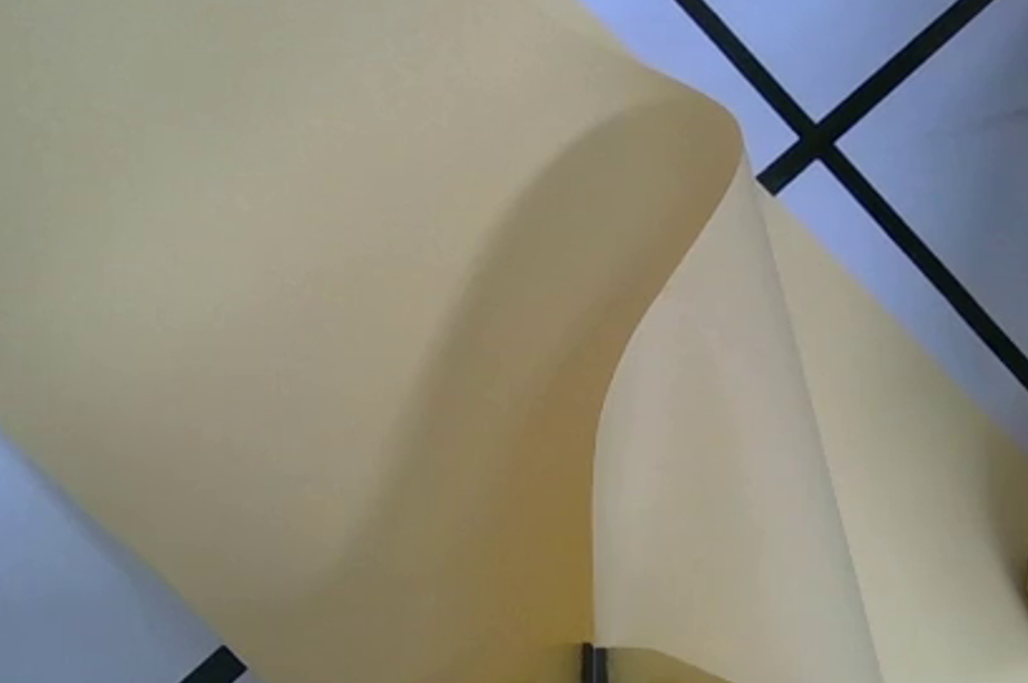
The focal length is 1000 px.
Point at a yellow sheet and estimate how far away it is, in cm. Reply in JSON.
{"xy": [398, 310], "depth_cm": 12.8}
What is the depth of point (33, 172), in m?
0.121
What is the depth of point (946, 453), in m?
0.143
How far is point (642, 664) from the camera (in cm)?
8.7
